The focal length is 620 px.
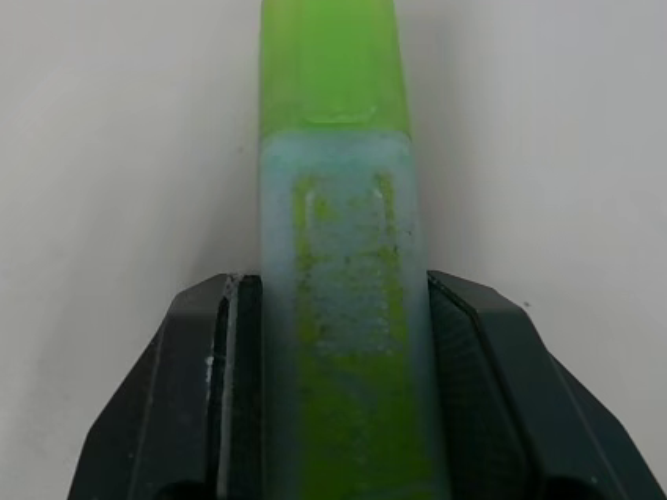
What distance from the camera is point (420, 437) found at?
7.8 cm

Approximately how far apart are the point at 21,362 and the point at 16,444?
0.51 inches

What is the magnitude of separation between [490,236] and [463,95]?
3.1 centimetres

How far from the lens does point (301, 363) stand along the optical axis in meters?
0.080

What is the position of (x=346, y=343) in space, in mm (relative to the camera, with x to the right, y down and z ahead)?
(2, 12, 81)

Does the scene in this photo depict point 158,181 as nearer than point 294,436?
No

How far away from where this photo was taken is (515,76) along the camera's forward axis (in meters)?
0.128

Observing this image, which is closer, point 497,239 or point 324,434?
point 324,434

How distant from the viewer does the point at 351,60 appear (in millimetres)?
96

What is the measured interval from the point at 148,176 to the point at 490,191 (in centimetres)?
6.3

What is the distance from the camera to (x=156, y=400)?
0.063 meters

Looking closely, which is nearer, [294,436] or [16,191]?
[294,436]

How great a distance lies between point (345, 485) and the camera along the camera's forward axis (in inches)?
2.98

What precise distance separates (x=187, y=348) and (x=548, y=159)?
0.082m

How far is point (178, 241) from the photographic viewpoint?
0.108m

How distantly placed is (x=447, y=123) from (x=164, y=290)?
6.2cm

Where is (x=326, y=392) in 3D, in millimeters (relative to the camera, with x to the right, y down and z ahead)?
(-1, 18, 79)

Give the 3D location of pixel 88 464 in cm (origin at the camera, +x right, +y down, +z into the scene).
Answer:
(-2.4, 2.1, 5.9)

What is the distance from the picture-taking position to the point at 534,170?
0.392 ft

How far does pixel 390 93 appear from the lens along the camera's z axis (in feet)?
0.313
